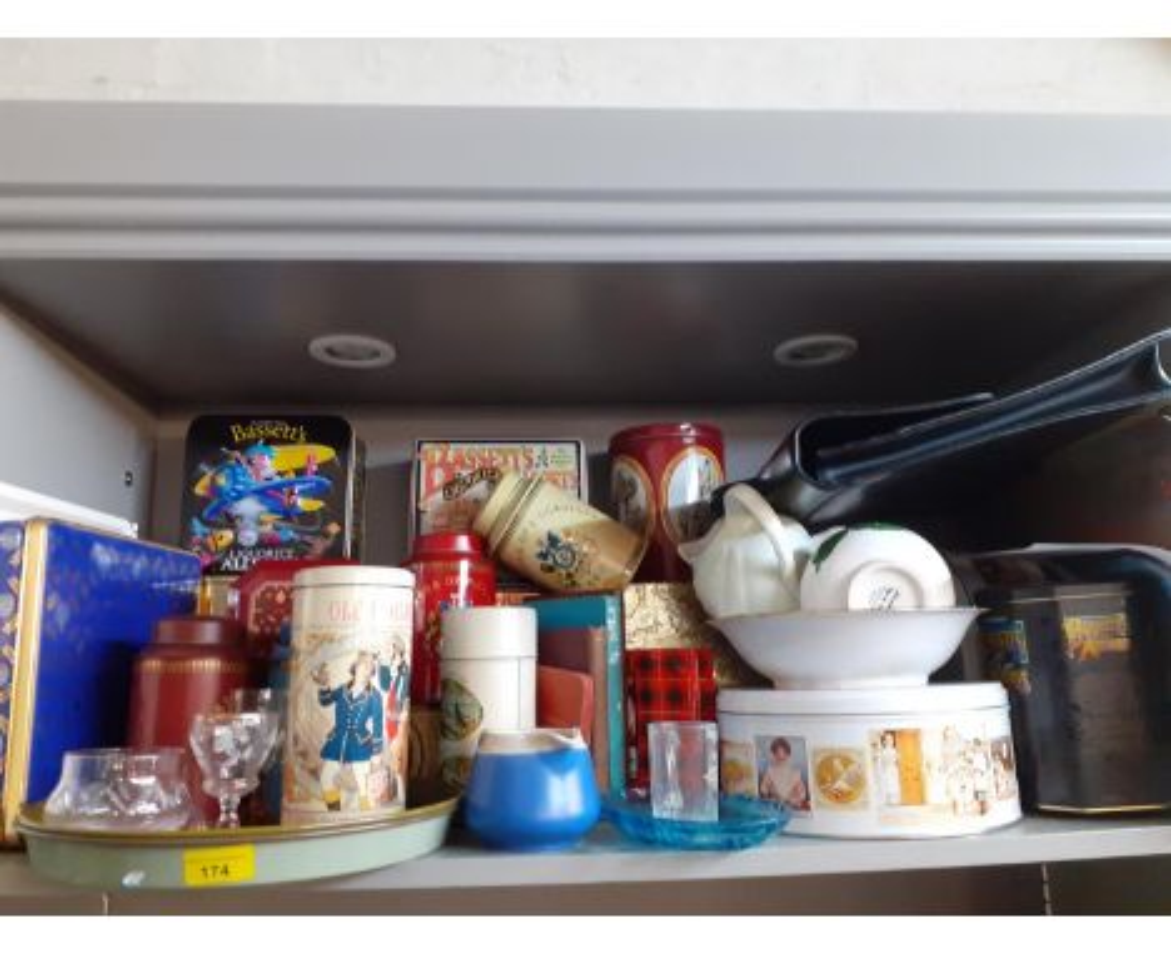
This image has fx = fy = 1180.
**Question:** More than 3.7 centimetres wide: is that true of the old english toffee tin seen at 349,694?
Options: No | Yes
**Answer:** Yes

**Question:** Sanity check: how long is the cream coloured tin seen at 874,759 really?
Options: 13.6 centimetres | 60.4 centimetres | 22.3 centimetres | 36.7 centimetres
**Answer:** 22.3 centimetres

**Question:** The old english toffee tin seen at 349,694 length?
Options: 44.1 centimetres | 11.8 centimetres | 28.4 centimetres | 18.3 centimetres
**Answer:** 18.3 centimetres

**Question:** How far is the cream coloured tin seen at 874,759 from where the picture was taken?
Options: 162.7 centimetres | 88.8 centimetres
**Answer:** 88.8 centimetres

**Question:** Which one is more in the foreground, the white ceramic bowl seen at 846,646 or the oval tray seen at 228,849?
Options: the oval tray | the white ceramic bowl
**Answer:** the oval tray

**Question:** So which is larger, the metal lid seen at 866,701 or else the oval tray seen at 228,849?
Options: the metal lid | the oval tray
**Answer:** the oval tray

